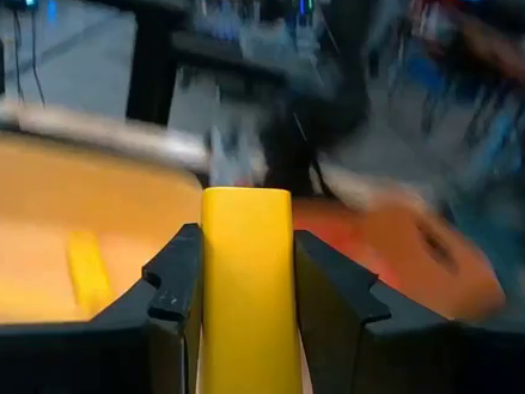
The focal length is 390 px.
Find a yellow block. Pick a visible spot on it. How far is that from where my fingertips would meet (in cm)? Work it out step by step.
Where the fingertips would meet: pixel (254, 250), depth ≈ 11.0 cm
Yellow block: pixel (93, 296), depth ≈ 26.9 cm
Forward = object depth − fingertip depth = 26.9 − 11.0 = 15.9 cm
Right of the fingertips ≈ -9.7 cm
Down from the fingertips ≈ 6.0 cm
Straight-line distance = √(forward² + right² + down²) = √(15.9² + (-9.7)² + 6.0²) = 19.6 cm
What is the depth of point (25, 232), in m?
0.332
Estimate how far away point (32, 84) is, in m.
2.658
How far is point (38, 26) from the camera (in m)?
3.832
